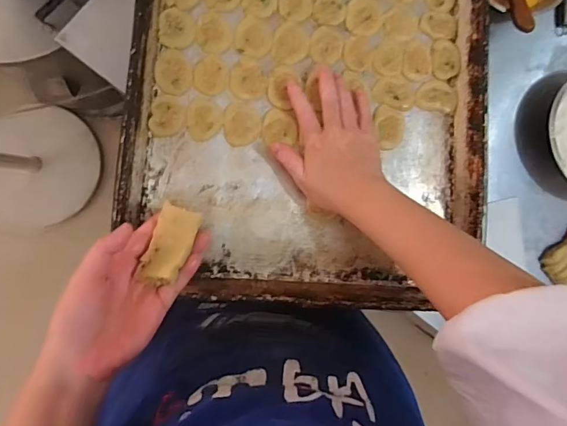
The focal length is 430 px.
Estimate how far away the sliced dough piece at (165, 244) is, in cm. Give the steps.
Edge pixels: (183, 207), (153, 285)
Physical size ≈ 7.6 cm
Size in pixels = √((183 - 153)² + (285 - 207)²) = 84 px
Distance from the camera = focal length · physical size / size in pixels = 430 · 7.6 / 84 = 38.9 cm
